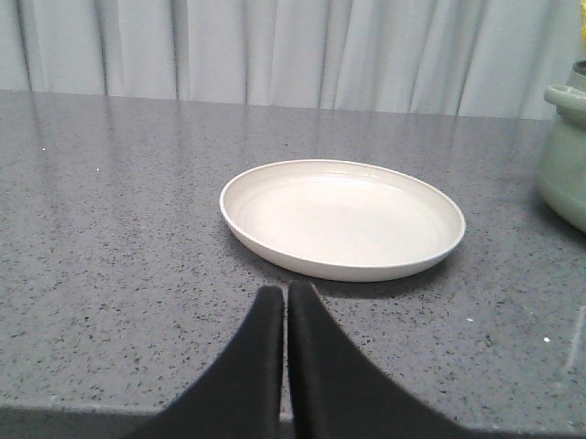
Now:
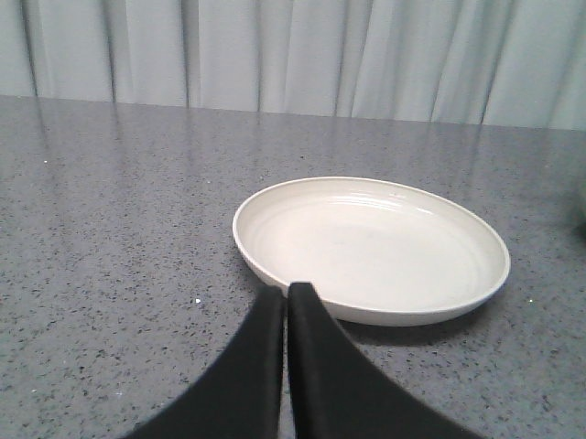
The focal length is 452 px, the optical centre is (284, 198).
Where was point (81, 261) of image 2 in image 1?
[81, 233]
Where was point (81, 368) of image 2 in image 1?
[87, 317]
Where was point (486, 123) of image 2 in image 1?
[461, 114]
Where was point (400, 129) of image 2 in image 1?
[380, 120]
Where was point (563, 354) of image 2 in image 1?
[508, 304]
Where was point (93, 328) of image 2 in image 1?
[96, 287]
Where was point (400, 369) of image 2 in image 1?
[365, 316]
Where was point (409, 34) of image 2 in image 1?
[388, 30]
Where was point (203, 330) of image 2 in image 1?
[194, 288]
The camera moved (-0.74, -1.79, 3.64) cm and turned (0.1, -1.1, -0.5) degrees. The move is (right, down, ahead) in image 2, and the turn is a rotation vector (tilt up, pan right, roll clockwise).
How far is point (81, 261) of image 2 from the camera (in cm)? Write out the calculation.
In image 1: (81, 233)
Lens distortion: small
Without the rotation = (81, 233) rotated by (-0.1, 1.1, 0.5) degrees = (91, 232)
Shift in y = 232 - 261 = -29 px
Pixels from centre = 232 - 198 = 34 px
Depth = (focal length · move down - pixels from centre · move ahead) / shift = (452 · (-1.79) - 34 · 3.64) / (-29) = (-809.08 - 123.76) / (-29) = -932.84 / (-29) = 32.2 cm
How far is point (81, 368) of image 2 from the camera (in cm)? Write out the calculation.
In image 1: (87, 317)
Lens distortion: small
Without the rotation = (87, 317) rotated by (-0.1, 1.1, 0.5) degrees = (96, 315)
Shift in y = 315 - 368 = -53 px
Pixels from centre = 315 - 198 = 117 px
Depth = (focal length · move down - pixels from centre · move ahead) / shift = (452 · (-1.79) - 117 · 3.64) / (-53) = (-809.08 - 425.88) / (-53) = -1234.96 / (-53) = 23.3 cm
